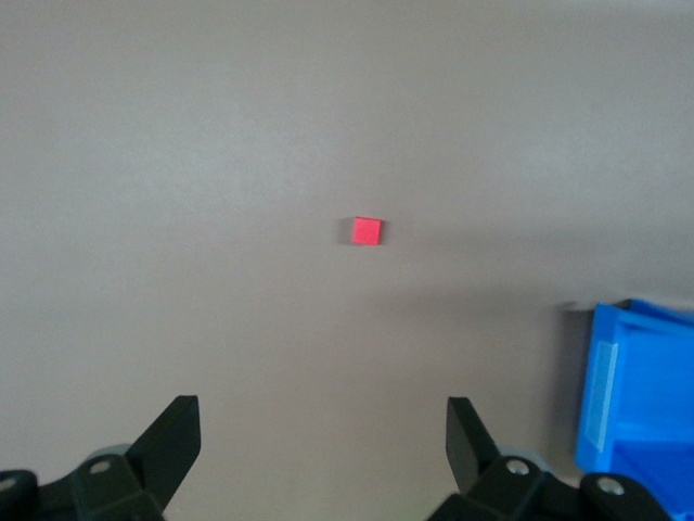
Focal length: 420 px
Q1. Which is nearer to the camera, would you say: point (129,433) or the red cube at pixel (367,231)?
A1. the red cube at pixel (367,231)

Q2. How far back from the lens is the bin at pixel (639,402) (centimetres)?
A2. 62.8 centimetres

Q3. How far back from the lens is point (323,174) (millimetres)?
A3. 596 millimetres

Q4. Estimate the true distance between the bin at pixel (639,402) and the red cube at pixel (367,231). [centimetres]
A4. 48.7 centimetres

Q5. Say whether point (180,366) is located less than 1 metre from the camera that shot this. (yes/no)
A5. yes

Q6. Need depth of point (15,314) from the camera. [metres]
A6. 0.636 metres

